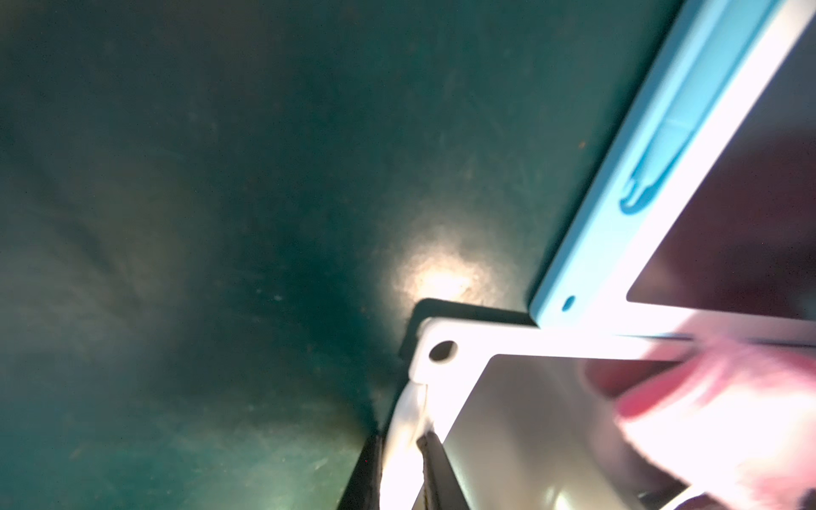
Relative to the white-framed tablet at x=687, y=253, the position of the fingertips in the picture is lower.
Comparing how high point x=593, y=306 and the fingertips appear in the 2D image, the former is higher.
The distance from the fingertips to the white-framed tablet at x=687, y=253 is 10 centimeters.
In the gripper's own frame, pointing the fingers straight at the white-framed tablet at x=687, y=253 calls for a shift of 8 centimeters to the right and 5 centimeters up.
